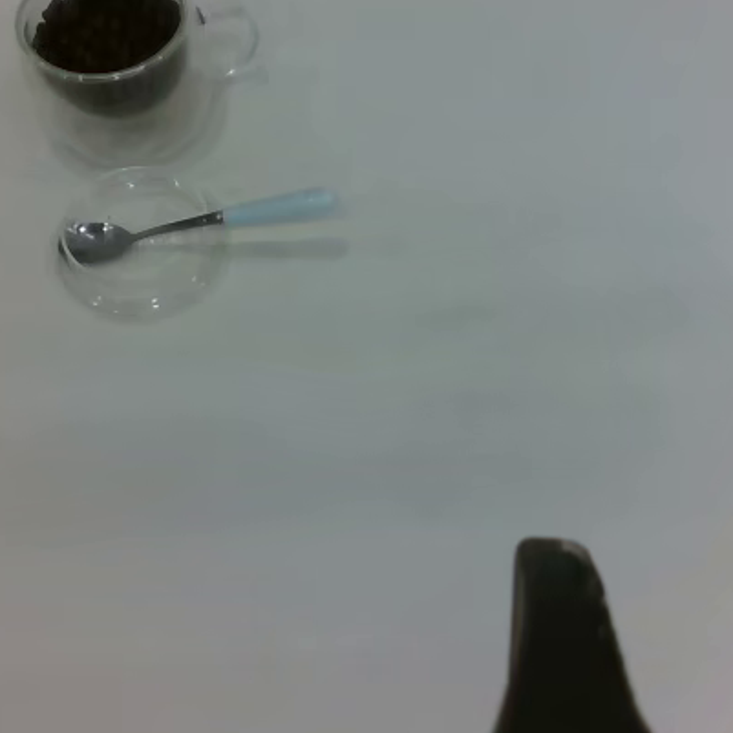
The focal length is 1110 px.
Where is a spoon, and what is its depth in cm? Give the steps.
Position in the image: (94, 240)
Opposite edges: (63, 246), (336, 206)
Size in pixels = sqrt((336 - 63)^2 + (246 - 206)^2) = 276 px
Actual size ≈ 14.1 cm
Depth = focal length * actual size / size in pixels = 1110 * 14.1 / 276 = 56.7 cm
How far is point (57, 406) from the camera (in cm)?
52.5
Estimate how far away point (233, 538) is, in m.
0.488
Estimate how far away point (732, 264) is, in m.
0.556
